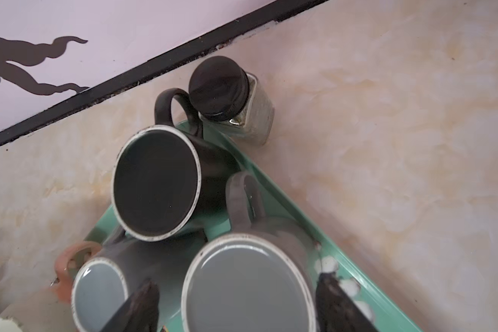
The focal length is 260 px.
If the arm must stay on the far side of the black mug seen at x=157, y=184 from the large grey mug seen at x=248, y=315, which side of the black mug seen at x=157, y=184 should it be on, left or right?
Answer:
left
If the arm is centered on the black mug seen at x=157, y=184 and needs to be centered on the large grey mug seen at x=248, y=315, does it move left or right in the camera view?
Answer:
right
